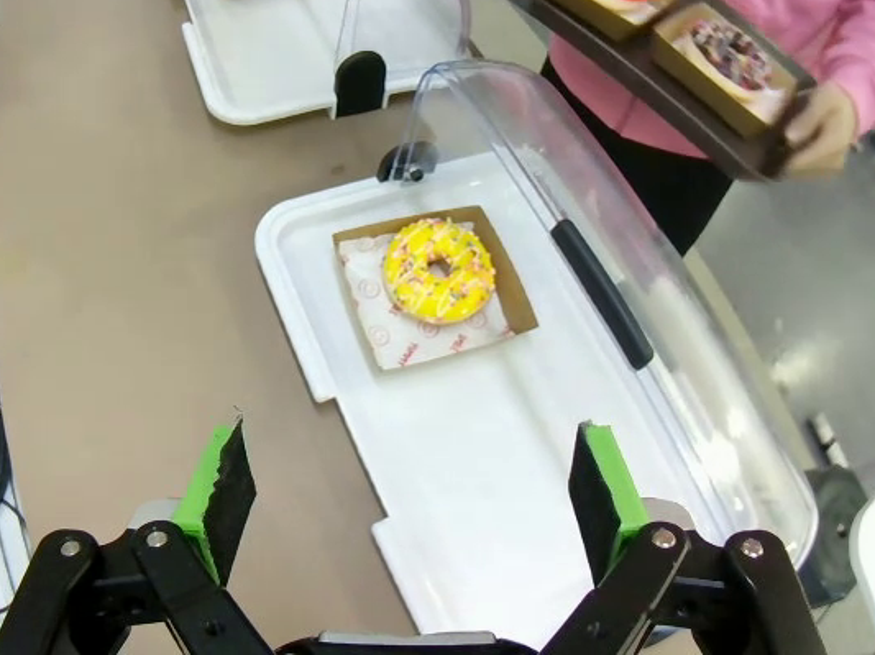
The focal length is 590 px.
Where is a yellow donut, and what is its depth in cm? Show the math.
Pixel: (432, 297)
Opposite edges: (390, 248), (488, 297)
Span in pixels = √((488 - 390)² + (297 - 248)²) = 110 px
True span ≈ 9.2 cm
Depth = focal length × true span / span in pixels = 590 × 9.2 / 110 = 49.3 cm
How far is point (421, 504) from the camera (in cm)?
42.2
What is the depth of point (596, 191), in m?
0.365
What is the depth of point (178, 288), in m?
0.486
